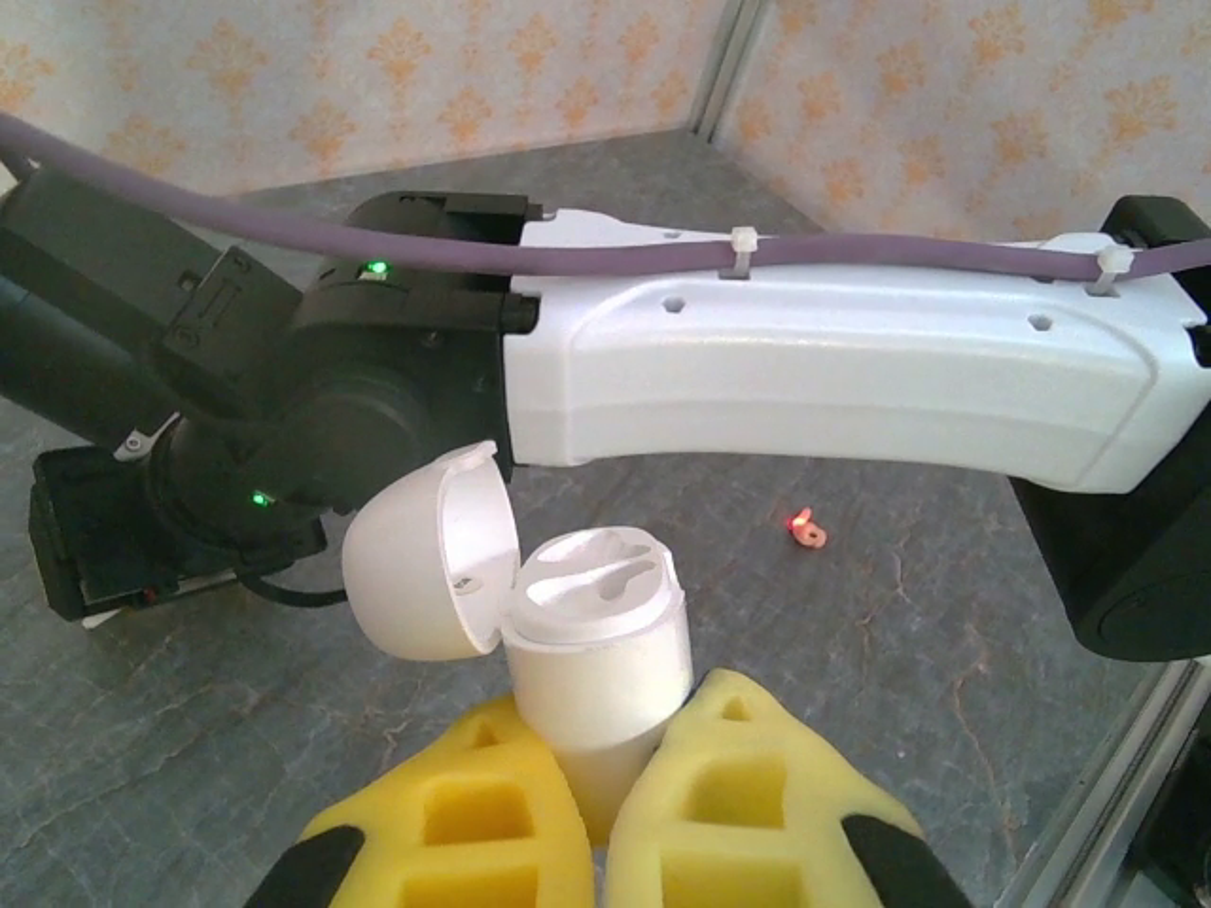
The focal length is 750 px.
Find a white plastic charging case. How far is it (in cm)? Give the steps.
Position in the image: (596, 634)
Edge pixels: (394, 484), (665, 723)
Size in pixels = √((665 − 394)² + (723 − 484)²) = 361 px
Physical size ≈ 3.8 cm
Depth = focal length × physical size ÷ size in pixels = 750 × 3.8 ÷ 361 = 7.9 cm
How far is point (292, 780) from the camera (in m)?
0.332
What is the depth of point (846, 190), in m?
0.840
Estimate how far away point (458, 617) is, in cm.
7.6
